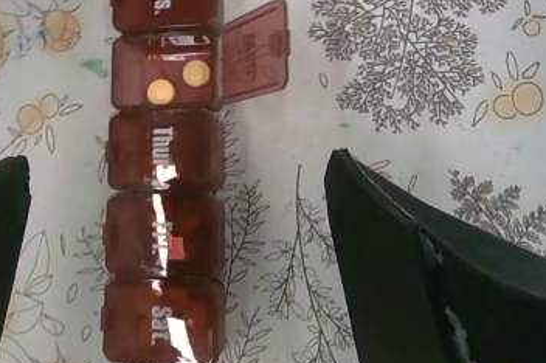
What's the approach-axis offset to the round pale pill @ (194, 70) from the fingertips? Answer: ~6.3 centimeters
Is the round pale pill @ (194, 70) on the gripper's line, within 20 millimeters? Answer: No
